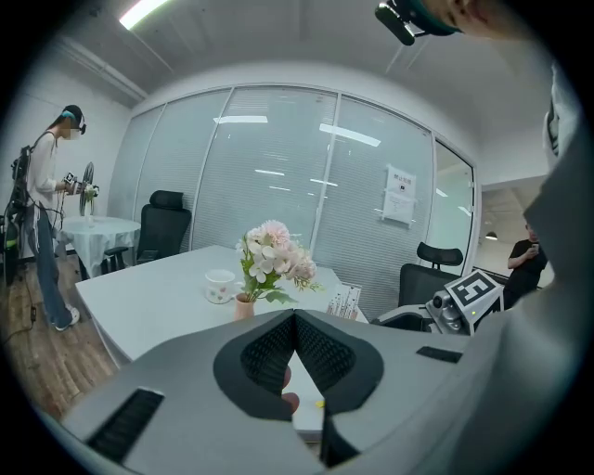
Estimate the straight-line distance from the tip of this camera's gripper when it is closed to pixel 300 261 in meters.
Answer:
0.118

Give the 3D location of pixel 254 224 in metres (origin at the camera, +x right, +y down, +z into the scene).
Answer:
(-0.359, -0.110, 1.134)

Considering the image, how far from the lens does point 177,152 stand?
107.2 centimetres

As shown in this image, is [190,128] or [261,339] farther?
[190,128]

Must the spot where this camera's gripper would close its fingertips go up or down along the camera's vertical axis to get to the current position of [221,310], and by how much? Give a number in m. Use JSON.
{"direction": "down", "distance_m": 0.178}

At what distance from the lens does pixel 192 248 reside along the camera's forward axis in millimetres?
1162

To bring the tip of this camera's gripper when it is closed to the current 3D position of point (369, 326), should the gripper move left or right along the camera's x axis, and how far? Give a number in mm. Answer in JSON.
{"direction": "right", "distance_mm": 33}

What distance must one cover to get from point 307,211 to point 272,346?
1.088 meters

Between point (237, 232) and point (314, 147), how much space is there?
3.184 feet

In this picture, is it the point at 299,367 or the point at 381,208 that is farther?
the point at 381,208

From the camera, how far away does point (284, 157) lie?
1072 millimetres

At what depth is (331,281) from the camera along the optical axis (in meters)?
0.845

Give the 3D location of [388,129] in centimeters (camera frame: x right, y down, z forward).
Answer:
(87.3, -104.3, 101.2)

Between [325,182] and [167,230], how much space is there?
1434 millimetres

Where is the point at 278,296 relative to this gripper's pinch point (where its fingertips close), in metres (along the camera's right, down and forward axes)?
(-0.045, 0.062, 0.148)

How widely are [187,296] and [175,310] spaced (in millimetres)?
85

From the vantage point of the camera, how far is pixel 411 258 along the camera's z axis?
1122 millimetres

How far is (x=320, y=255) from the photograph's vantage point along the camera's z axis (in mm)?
1145

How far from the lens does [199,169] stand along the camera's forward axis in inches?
42.74

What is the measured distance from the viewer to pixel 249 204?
1118 millimetres

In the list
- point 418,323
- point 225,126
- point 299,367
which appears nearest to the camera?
point 418,323

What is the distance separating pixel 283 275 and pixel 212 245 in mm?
1205

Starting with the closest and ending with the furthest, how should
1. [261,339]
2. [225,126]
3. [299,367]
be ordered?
[261,339] → [299,367] → [225,126]

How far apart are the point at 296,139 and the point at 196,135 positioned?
3.410 feet

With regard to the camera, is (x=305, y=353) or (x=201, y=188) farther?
(x=201, y=188)

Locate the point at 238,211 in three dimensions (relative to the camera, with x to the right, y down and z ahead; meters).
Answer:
(-0.507, -0.215, 1.125)

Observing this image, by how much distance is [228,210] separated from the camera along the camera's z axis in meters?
1.124
